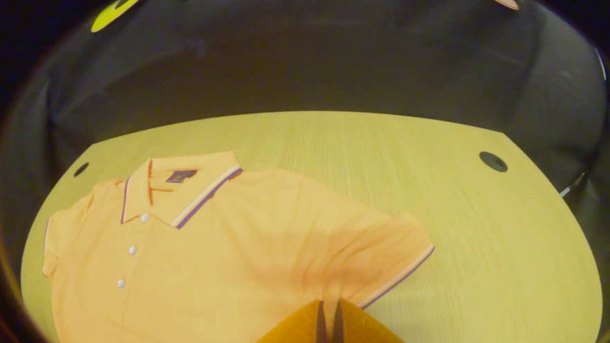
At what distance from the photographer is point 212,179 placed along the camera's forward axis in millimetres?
240

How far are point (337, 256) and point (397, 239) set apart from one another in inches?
1.94

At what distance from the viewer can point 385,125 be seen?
1.126ft

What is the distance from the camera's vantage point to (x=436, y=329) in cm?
8.6

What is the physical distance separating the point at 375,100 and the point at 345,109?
0.191 feet

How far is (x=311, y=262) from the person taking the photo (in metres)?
0.152

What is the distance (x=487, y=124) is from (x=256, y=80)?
467 millimetres

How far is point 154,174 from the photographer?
27.2 centimetres

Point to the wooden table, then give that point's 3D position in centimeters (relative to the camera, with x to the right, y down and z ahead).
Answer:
(472, 229), at (15.1, 5.4, 15.3)

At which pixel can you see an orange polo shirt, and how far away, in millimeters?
[216,258], 160 millimeters

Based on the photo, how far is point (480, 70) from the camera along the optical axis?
0.269 meters

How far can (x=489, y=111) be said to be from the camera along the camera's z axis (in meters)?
0.321

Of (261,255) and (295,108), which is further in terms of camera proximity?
(295,108)

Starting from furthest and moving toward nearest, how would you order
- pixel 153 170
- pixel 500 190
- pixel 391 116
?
pixel 391 116 → pixel 153 170 → pixel 500 190

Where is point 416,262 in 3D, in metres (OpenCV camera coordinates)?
(0.080, 0.073, 0.133)

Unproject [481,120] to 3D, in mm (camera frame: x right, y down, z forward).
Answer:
(353, -141, 341)

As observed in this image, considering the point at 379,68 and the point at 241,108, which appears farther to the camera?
the point at 241,108

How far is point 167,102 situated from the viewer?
1.310 feet

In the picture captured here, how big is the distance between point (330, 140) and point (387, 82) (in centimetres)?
17.0
